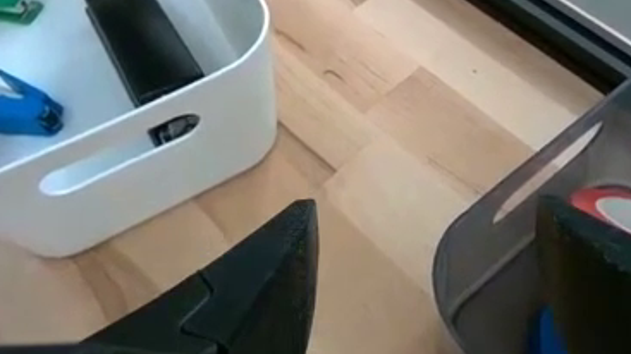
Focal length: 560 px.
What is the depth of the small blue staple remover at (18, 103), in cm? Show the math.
Physical span ~ 2.5 cm
Edge pixels: (5, 133), (28, 85)
Apparent span = sqrt((28 - 5)**2 + (133 - 85)**2) = 53 px
Depth = focal length * physical span / apparent span = 560 * 2.5 / 53 = 26.4 cm
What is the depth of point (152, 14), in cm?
26.0
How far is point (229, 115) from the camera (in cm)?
21.7
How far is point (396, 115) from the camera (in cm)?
27.9
